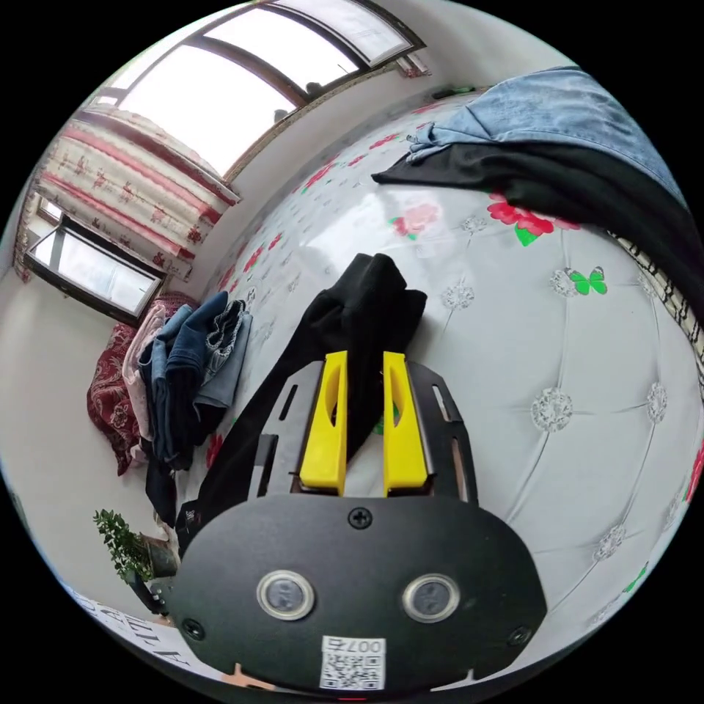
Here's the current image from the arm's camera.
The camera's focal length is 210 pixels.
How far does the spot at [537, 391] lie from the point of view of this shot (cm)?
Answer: Around 11.6 centimetres.
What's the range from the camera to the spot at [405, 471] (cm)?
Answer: Around 6.2 centimetres.
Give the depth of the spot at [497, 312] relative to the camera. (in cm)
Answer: Around 15.4 centimetres.
